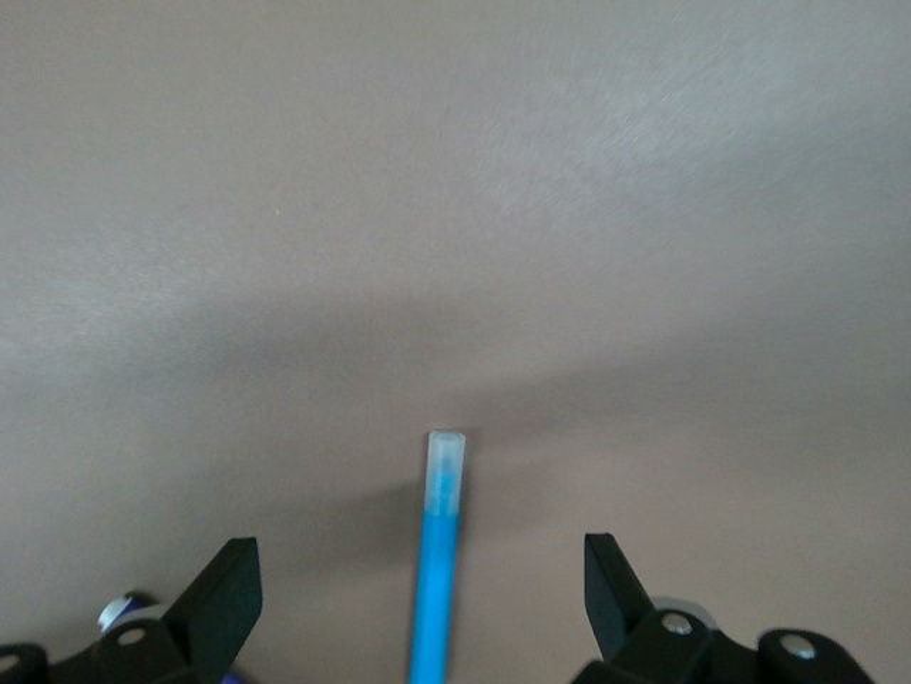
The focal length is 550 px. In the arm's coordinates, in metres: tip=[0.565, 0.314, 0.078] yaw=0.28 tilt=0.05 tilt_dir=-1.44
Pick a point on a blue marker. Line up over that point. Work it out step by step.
Blue marker: at (447, 445)
Spot straight below the gripper: (433, 451)
Gap right in the picture ≈ 0.006 m
Gap up in the picture ≈ 0.002 m
Picture right, in the arm's axes = (cos(yaw), sin(yaw)) = (cos(0.28), sin(0.28)) = (0.961, 0.276)
Picture up, in the arm's axes = (-sin(yaw), cos(yaw)) = (-0.276, 0.961)
Move = gap right × picture right + gap up × picture up = 0.006 × (0.961, 0.276) + 0.002 × (-0.276, 0.961) = (0.005, 0.004) m
New position = tip + move = (0.565, 0.314) + (0.005, 0.004) = (0.570, 0.318) m
Length of the move = √(0.005² + 0.004²) = 0.006 m
Lined up before the move (within 0.02 m)? 0.006 < 0.02, so yes
